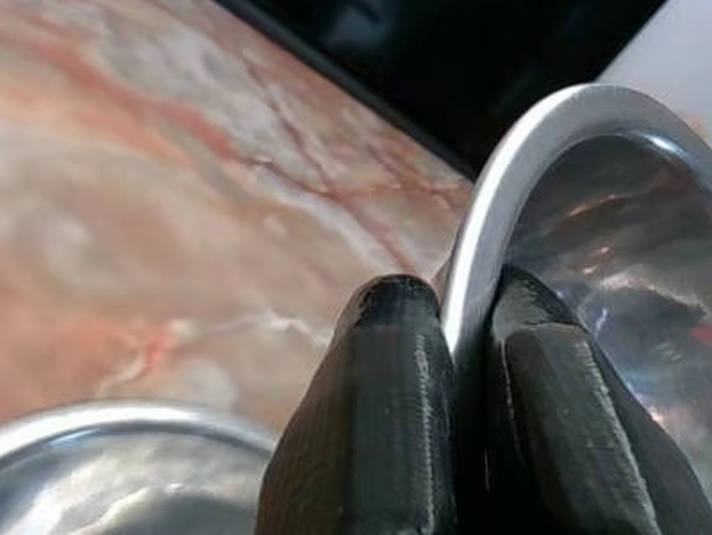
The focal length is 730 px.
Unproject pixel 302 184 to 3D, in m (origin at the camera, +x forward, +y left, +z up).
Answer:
(0.511, 0.036, 0.058)

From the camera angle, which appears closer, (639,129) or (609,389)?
(609,389)

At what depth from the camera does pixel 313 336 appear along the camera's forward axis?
1.179ft

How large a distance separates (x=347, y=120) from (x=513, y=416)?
0.682m

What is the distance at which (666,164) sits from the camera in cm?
13.7

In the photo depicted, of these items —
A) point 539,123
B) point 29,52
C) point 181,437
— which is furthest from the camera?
point 29,52

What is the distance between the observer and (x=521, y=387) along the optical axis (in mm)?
68

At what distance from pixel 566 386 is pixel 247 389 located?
0.239 metres

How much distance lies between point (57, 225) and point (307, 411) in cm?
25.8

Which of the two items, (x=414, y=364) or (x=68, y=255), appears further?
(x=68, y=255)

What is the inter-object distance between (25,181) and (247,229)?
124mm

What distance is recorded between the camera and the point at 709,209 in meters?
0.147

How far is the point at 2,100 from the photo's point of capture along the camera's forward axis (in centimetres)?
34.3

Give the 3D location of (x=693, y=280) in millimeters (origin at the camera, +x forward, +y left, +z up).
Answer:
(156, -75, -3)

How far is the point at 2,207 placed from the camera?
28.5 cm

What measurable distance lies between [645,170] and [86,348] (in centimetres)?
19.6

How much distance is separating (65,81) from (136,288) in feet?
0.535

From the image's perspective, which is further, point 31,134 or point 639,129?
point 31,134

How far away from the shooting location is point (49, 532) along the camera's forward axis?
170 millimetres

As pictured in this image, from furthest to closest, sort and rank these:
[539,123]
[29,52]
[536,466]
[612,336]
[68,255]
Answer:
[29,52] > [68,255] > [612,336] > [539,123] > [536,466]

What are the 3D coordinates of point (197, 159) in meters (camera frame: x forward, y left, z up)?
(0.431, 0.093, 0.063)

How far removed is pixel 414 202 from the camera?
65.8 cm

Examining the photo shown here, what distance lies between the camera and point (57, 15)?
1.517ft
